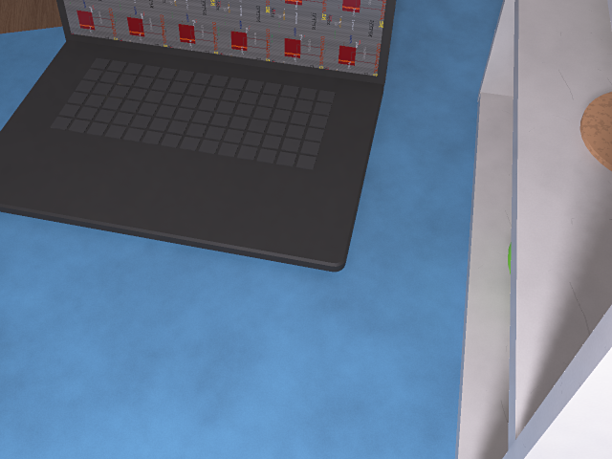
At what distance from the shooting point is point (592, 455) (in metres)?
0.253

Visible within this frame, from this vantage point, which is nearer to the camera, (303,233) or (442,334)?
(442,334)

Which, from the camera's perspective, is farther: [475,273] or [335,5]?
[335,5]

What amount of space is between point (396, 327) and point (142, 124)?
0.319m

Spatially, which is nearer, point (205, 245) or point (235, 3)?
point (205, 245)

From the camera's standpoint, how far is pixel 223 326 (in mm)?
514

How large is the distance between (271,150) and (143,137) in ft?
0.411

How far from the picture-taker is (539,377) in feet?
1.013

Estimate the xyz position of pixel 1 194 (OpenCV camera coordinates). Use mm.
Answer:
(-274, -31, 583)

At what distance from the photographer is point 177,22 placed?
2.228 ft

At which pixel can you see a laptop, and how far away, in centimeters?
(206, 123), 64.0 centimeters

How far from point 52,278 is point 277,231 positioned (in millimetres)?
192

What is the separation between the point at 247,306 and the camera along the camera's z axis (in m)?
0.525

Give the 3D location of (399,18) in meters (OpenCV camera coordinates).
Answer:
(0.110, -0.250, 0.769)

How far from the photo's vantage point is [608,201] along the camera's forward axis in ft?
1.235

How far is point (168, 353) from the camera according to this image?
500mm

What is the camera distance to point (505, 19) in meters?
0.599

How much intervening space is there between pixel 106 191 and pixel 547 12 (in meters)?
0.396
